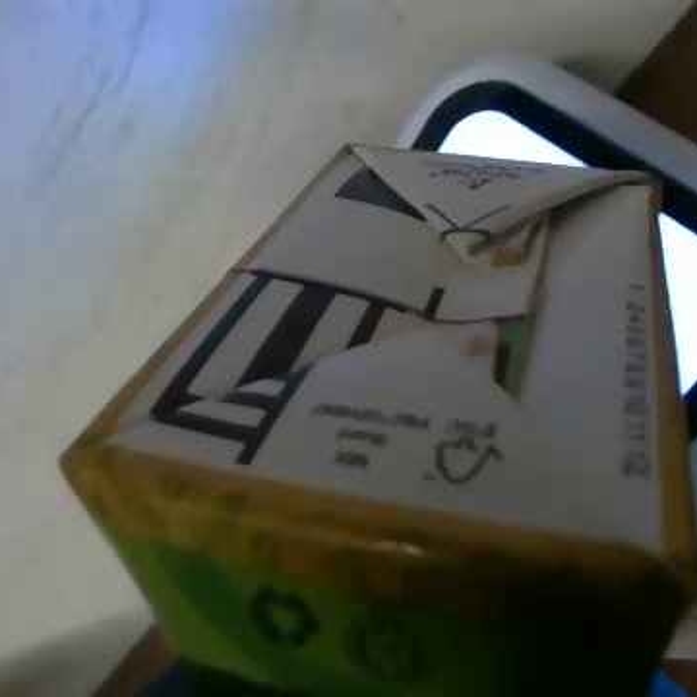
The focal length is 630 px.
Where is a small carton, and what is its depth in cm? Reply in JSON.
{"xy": [378, 473], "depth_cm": 5.1}
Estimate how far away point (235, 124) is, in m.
0.176
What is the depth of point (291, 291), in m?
0.074
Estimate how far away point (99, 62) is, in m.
0.152
